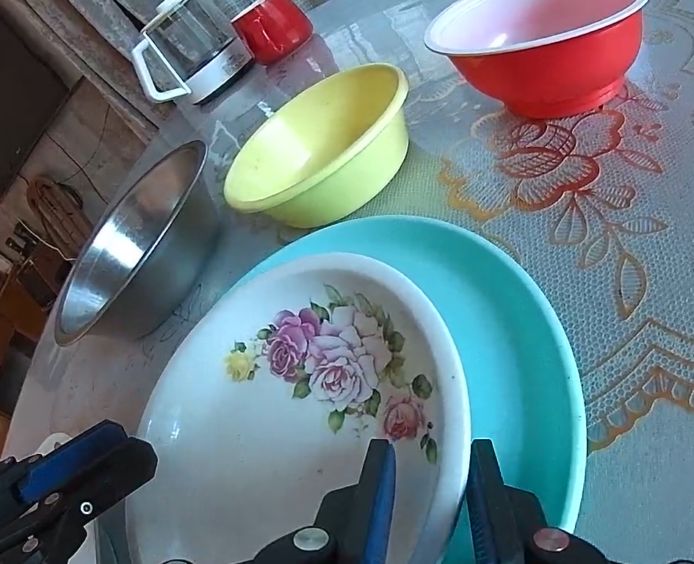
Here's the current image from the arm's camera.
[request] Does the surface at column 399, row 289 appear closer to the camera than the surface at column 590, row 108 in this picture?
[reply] yes
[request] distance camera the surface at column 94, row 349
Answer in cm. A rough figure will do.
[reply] 36 centimetres
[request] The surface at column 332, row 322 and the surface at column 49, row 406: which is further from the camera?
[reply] the surface at column 49, row 406
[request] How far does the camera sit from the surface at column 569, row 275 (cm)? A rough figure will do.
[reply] 14 centimetres
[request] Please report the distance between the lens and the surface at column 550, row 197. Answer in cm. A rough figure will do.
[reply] 17 centimetres
